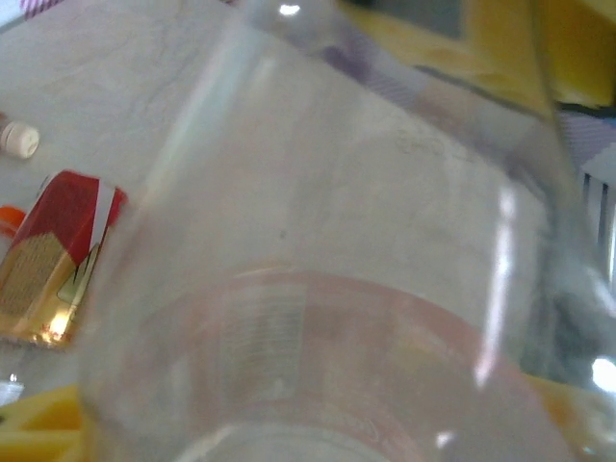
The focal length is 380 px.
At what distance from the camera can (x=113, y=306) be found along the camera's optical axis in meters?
0.336

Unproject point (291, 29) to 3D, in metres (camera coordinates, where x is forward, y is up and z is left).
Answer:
(0.551, 0.298, 0.017)

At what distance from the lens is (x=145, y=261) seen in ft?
1.172

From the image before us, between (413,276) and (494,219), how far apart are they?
0.141 metres

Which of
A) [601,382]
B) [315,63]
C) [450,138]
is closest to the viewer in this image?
[601,382]

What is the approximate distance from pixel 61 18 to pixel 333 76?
0.357m

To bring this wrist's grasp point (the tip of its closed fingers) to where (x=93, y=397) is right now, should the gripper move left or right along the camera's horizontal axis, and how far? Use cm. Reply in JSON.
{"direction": "left", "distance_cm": 3.9}

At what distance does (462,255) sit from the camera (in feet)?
1.317

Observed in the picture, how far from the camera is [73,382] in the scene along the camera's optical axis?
0.303 m

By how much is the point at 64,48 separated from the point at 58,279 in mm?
333

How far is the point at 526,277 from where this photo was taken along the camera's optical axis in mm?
413

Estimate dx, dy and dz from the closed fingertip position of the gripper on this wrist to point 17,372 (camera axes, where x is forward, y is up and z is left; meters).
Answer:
(0.172, -0.064, 0.202)

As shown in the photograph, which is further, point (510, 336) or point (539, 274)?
point (539, 274)

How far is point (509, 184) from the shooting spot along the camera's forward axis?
478 mm

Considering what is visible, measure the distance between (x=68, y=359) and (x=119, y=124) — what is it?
25.4 centimetres

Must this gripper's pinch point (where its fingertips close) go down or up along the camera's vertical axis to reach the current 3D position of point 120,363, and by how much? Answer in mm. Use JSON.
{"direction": "down", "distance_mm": 74}

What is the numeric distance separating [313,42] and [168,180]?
11.87 inches

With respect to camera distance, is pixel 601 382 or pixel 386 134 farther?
pixel 386 134

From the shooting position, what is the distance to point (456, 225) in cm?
41.7

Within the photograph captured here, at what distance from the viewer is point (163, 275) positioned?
35.3cm

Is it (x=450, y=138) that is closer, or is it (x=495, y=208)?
(x=495, y=208)

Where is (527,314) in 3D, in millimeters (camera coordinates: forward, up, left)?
(393, -86, -236)

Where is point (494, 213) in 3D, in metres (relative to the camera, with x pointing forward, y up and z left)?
(0.445, 0.023, -0.227)

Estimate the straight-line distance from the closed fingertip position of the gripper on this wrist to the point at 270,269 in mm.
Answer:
283

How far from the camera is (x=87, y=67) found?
449mm

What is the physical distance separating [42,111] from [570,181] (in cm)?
67.8

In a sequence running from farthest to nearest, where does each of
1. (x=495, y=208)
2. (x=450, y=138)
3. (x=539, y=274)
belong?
1. (x=450, y=138)
2. (x=495, y=208)
3. (x=539, y=274)
